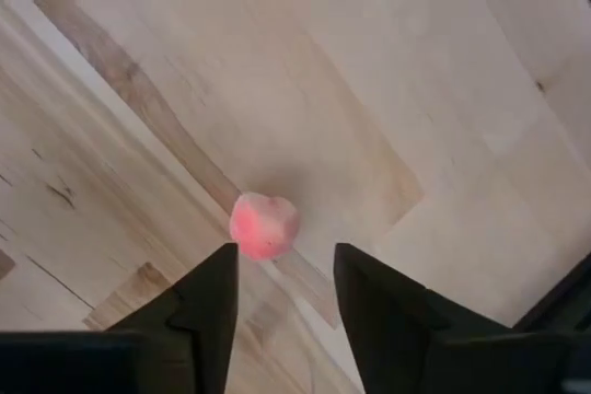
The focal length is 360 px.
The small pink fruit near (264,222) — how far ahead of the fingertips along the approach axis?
around 4.4 cm
